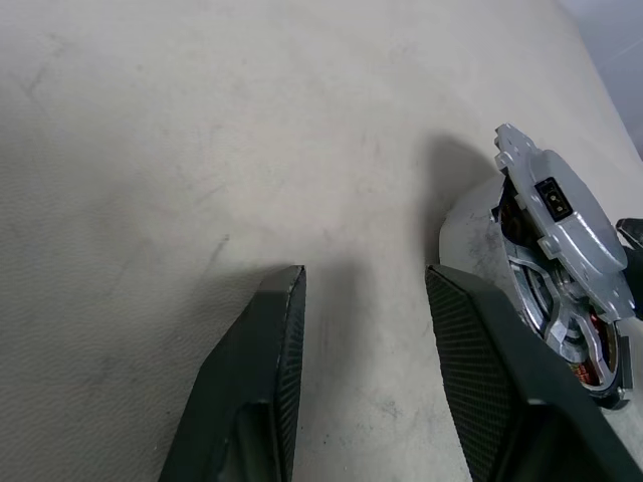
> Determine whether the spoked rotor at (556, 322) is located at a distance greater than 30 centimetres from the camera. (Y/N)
N.
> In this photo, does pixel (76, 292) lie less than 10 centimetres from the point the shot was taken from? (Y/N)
Y.
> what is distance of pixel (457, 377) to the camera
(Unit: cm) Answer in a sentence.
It's 9.3 centimetres away.
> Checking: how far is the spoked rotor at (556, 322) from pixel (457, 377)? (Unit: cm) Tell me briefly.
Looks like 5.1 centimetres.
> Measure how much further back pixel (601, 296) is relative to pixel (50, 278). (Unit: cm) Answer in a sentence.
That's about 5.3 centimetres.
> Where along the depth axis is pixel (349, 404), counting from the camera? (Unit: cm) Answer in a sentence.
That's 9.5 centimetres.
